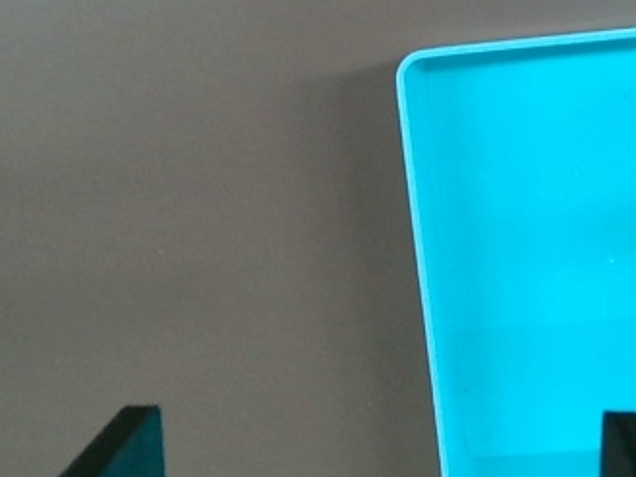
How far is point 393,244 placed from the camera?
1.661 feet

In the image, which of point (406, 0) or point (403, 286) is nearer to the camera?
point (406, 0)

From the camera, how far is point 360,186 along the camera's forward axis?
496mm

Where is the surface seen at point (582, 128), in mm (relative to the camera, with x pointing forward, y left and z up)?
(459, -169, 70)

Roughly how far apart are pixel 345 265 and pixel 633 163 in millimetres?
204

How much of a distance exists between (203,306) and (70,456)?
0.532 ft

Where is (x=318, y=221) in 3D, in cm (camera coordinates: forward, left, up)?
(51.0, -0.1, 1.2)

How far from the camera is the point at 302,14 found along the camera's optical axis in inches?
18.33

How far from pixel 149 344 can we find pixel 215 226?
10.2 centimetres

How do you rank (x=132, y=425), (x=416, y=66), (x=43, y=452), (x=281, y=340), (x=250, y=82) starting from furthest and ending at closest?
(x=43, y=452) > (x=281, y=340) > (x=250, y=82) > (x=416, y=66) > (x=132, y=425)

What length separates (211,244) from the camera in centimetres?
52.7

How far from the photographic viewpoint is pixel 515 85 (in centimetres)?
45.7

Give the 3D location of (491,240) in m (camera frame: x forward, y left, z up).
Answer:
(0.494, -0.116, -0.002)

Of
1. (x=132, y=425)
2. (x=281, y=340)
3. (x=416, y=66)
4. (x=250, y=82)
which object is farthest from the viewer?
(x=281, y=340)

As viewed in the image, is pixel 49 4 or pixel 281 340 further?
pixel 281 340

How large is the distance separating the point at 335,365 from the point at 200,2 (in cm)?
26.2

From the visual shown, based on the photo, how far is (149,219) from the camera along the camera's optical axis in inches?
20.81

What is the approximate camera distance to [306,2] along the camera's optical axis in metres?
0.462

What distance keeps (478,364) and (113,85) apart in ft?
1.013

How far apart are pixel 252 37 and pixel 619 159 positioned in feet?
0.817

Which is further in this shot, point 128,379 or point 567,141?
point 128,379

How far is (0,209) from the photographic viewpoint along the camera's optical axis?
0.544m

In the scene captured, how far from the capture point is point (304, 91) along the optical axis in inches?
18.96
